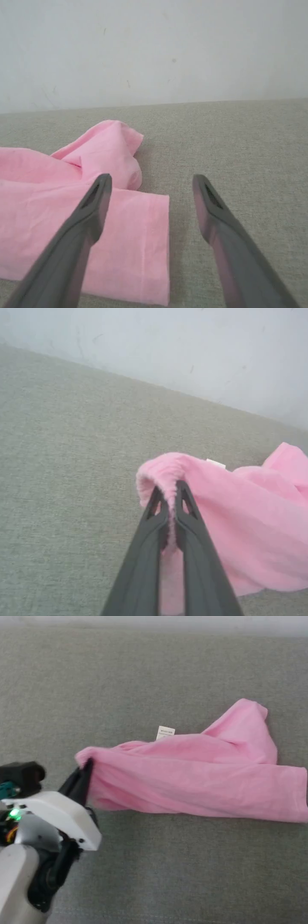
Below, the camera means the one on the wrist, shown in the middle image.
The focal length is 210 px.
Of the two, the spot at pixel (32, 581) and the spot at pixel (86, 406), the farther is the spot at pixel (86, 406).
The distance between the camera and the spot at pixel (152, 523) comes out to 76 mm.
The spot at pixel (179, 350) lies at roughly 482 mm from the camera.
The spot at pixel (279, 457) sits 280 mm from the camera.
The spot at pixel (65, 362) is at a depth of 365 mm.
